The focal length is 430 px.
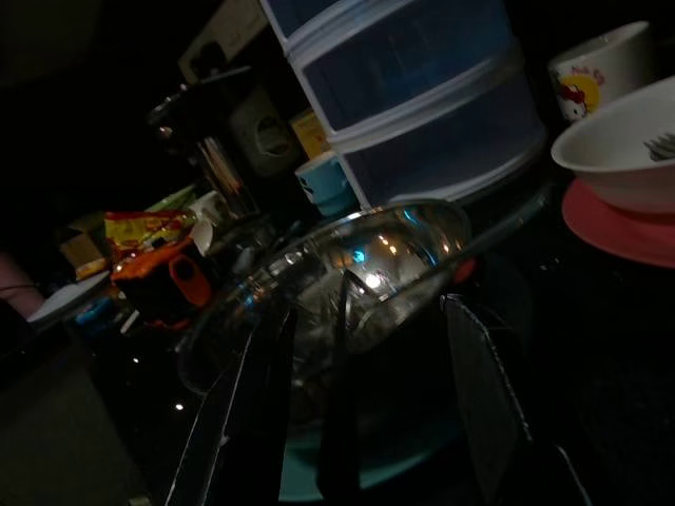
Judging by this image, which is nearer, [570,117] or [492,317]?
[492,317]

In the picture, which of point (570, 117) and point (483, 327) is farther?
point (570, 117)

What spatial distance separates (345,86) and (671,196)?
0.341 m

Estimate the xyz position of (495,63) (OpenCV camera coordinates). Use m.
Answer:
(0.148, -0.170, 0.400)

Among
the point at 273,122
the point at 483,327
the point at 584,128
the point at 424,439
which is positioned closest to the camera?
the point at 483,327

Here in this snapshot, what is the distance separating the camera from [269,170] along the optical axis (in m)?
0.699

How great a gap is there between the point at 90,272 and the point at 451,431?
1232 millimetres

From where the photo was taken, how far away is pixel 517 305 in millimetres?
245

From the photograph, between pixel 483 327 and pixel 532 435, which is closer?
pixel 532 435

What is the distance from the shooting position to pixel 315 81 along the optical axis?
46.4cm

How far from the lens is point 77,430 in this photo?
42.4 centimetres

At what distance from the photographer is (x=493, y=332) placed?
0.085 meters

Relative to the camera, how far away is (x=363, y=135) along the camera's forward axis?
0.450 metres

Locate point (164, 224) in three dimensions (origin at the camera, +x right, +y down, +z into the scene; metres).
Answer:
(-0.393, -0.050, 0.977)

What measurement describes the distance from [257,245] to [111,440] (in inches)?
12.94

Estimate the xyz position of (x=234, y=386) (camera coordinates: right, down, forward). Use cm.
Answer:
(-1.8, 2.5, 7.5)

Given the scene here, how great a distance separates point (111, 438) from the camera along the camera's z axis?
372mm

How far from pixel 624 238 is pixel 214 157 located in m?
0.573

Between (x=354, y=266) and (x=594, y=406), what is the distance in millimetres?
146

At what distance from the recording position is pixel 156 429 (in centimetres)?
34.3

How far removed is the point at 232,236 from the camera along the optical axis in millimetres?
707

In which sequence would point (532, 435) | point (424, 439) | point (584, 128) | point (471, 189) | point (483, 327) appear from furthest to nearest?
1. point (471, 189)
2. point (584, 128)
3. point (424, 439)
4. point (483, 327)
5. point (532, 435)

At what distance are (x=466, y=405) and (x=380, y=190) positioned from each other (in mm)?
443
